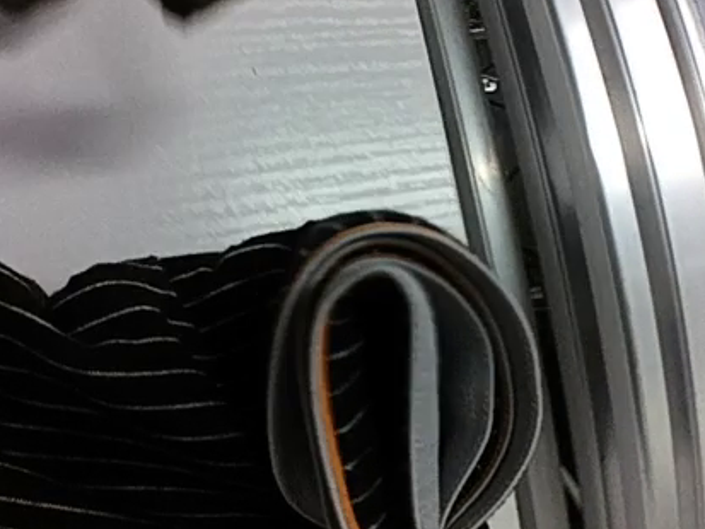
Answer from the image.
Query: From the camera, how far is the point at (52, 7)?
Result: 0.098m
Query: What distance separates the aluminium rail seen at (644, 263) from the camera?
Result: 0.123m
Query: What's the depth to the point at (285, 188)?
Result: 0.111m
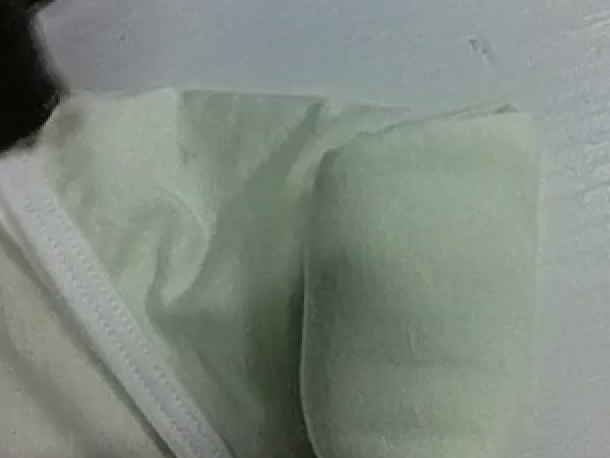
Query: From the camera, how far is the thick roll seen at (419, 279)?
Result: 0.091m
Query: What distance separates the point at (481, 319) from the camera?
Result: 0.089m
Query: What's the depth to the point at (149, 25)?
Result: 0.133m
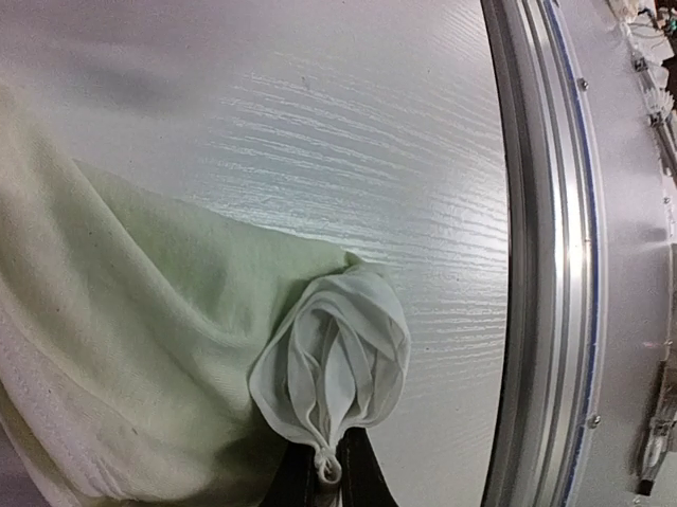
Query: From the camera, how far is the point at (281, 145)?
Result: 0.102m
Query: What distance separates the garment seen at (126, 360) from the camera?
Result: 0.073m
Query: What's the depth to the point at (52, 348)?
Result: 0.066m
